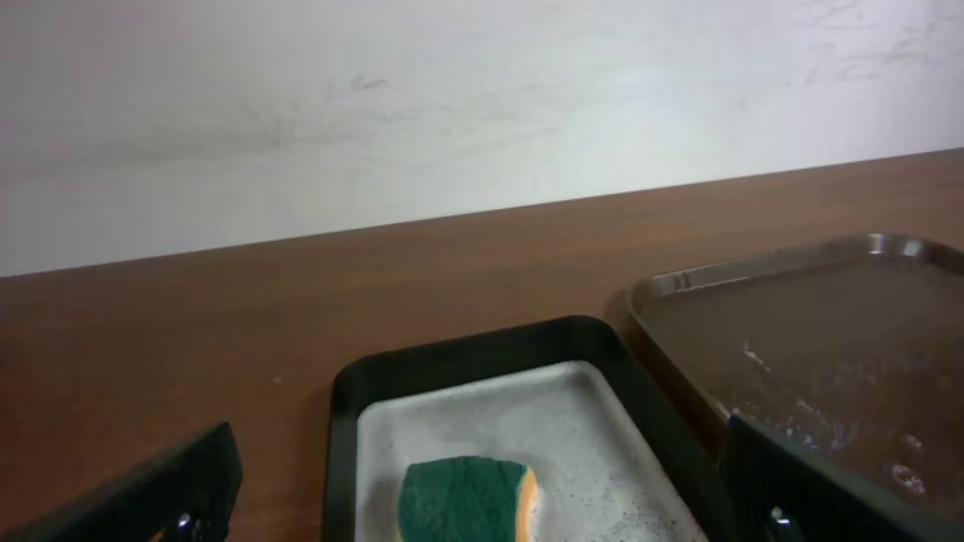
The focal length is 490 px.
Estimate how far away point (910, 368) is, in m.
0.329
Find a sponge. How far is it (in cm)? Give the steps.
Location: (467, 499)
Edge pixels: (399, 499), (533, 499)
Apparent size = 533 - 399 = 134 px
Physical size ≈ 6.6 cm
Distance = focal length * physical size / apparent size = 490 * 6.6 / 134 = 24.1 cm
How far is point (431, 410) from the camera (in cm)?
33.0
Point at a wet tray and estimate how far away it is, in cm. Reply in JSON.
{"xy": [808, 333], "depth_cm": 36.9}
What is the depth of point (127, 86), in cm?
51.8
